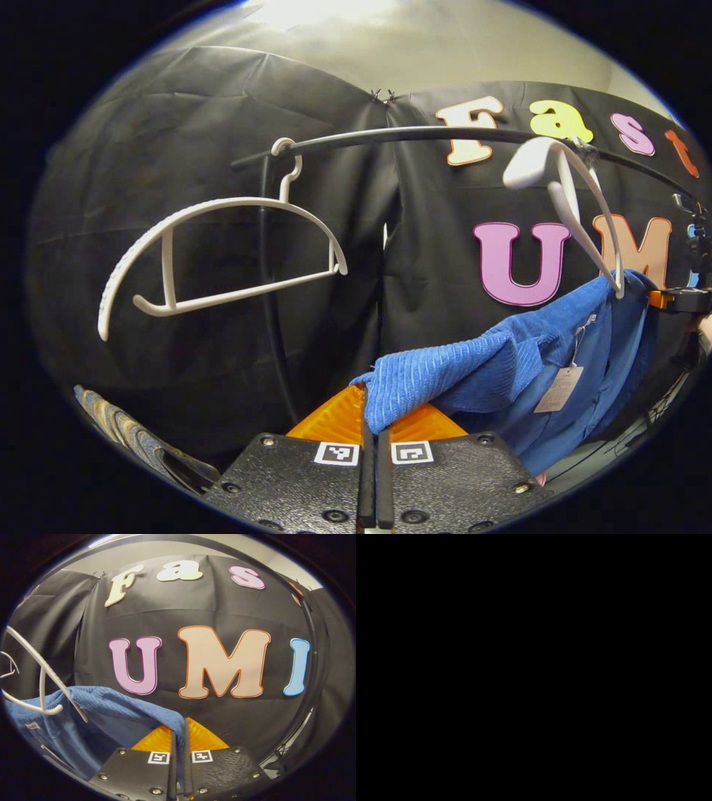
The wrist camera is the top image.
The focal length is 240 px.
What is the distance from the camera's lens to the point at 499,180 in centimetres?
61.0

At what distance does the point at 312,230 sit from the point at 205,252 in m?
0.302

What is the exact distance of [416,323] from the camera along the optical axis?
843 millimetres

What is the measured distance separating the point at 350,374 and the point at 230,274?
60.0 centimetres

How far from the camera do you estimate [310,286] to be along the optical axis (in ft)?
2.123

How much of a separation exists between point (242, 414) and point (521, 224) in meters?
0.984

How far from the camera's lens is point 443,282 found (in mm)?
769

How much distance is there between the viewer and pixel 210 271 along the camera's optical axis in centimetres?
41.2

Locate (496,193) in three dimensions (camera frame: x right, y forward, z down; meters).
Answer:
(0.439, 0.623, -0.266)

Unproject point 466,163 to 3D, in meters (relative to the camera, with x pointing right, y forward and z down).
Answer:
(0.377, 0.694, -0.412)

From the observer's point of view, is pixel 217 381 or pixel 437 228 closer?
pixel 217 381

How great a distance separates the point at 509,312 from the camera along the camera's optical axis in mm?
600

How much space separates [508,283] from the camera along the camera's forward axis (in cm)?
60.8

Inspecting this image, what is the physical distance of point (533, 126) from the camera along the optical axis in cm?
49.2

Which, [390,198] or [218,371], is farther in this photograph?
[390,198]

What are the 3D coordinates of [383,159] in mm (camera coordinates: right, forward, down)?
(109, 899, -511)

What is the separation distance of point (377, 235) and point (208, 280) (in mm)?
626

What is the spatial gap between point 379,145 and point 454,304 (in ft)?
2.541

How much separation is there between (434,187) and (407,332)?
0.627 meters

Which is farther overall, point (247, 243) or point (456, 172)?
point (456, 172)

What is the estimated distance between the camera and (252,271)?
19.29 inches
